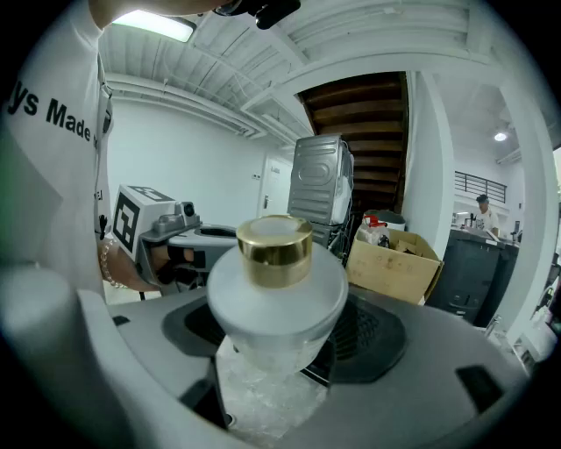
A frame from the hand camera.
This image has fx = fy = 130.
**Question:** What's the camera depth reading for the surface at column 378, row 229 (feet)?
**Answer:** 2.8

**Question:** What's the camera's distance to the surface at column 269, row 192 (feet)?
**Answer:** 10.2

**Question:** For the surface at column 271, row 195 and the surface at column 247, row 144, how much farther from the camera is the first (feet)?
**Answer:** 2.4

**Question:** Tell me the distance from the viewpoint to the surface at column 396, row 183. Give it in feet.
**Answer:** 5.6

